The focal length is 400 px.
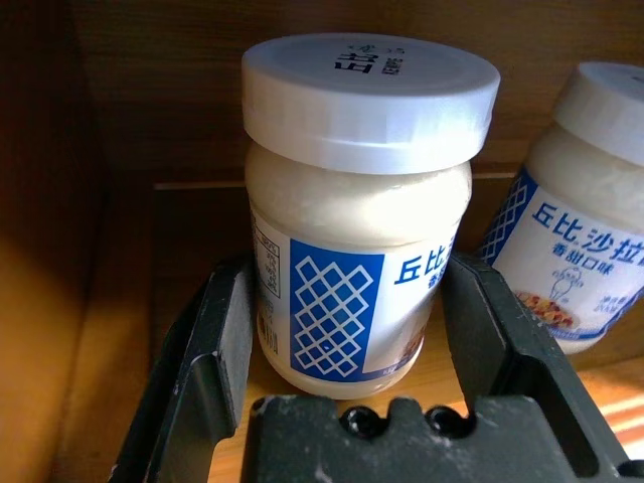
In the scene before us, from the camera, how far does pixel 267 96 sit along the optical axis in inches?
2.80

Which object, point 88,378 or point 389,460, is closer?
point 389,460

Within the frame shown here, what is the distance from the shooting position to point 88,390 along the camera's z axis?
0.121 meters

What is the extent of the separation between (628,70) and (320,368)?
130 mm

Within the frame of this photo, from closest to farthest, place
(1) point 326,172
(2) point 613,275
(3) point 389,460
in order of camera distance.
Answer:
(3) point 389,460 < (1) point 326,172 < (2) point 613,275

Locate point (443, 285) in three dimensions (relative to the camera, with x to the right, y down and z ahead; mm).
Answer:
(35, 12, 113)

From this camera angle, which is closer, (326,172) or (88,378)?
(326,172)

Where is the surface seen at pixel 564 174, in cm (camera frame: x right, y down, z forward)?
(7.2, -2.0, 11.7)

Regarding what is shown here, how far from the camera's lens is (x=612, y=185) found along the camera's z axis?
0.109 meters

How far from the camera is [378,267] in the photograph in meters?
0.084

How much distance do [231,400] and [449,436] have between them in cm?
4.0

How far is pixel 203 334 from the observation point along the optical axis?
0.239 feet

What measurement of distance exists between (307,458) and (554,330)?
0.117 metres

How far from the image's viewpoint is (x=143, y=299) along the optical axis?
15.2cm

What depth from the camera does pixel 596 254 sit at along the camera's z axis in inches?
4.63

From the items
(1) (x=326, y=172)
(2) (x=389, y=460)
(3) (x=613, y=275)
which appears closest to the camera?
(2) (x=389, y=460)

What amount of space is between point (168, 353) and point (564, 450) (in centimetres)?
6.8

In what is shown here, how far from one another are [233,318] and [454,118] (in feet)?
0.195

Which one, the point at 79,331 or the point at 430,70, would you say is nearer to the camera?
the point at 430,70

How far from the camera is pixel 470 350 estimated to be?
0.292 ft

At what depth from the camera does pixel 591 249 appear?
0.386ft

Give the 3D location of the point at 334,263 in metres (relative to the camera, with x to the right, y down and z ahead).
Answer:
(0.003, 0.005, 0.084)
